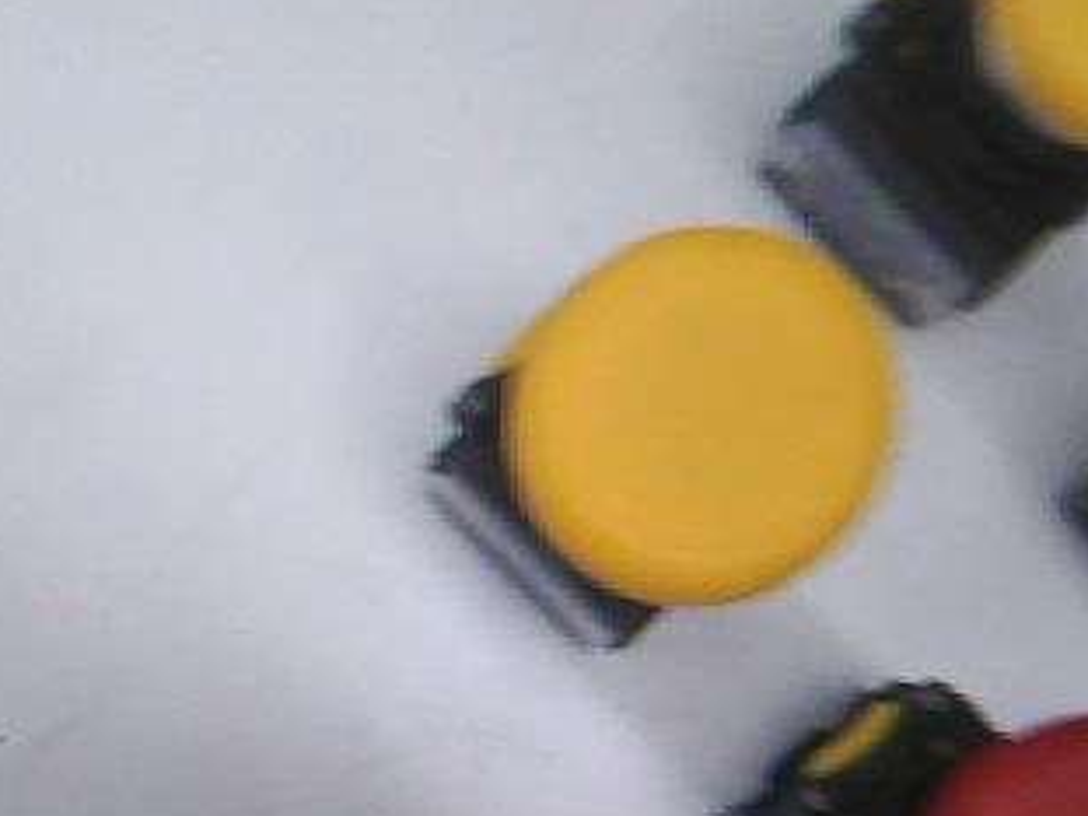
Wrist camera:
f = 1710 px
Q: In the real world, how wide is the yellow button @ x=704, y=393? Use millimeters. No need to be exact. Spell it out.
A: thirty-nine millimetres
